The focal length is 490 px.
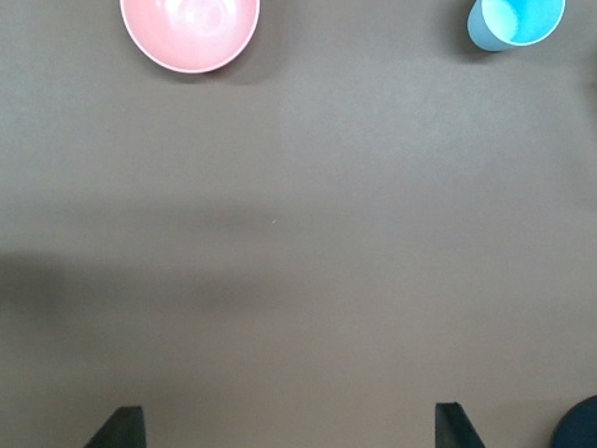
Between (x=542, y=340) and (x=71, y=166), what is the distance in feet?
1.93

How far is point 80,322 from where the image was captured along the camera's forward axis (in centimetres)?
59.9

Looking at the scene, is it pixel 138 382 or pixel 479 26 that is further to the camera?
pixel 138 382

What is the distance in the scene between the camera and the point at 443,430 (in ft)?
0.44

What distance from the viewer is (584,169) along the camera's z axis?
0.54 m

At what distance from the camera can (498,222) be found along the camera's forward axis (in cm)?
55.4

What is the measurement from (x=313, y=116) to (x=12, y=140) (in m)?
0.34

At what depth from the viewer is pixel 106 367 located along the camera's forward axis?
0.61 metres

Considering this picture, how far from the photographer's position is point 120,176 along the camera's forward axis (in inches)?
22.41

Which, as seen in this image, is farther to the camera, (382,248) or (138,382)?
(138,382)

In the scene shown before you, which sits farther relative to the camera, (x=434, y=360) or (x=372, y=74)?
(x=434, y=360)

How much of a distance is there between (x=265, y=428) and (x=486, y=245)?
34.9 centimetres

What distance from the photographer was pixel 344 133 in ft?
1.80

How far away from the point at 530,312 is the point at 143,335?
46.3 cm

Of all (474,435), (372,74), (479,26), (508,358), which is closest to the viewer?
(474,435)

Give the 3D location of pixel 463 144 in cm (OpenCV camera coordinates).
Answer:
(18.6, -8.9, 54.3)

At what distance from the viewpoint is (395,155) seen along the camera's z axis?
54.9cm

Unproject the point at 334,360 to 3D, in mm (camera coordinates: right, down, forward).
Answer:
(43, 165, 589)

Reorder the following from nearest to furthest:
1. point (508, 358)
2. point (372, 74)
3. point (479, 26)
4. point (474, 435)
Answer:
point (474, 435), point (479, 26), point (372, 74), point (508, 358)

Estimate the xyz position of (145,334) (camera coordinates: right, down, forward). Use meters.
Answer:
(-0.182, 0.132, 0.596)

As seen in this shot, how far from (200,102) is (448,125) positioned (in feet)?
0.91

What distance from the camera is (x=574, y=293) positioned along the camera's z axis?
562 millimetres

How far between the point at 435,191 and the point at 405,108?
3.89 inches
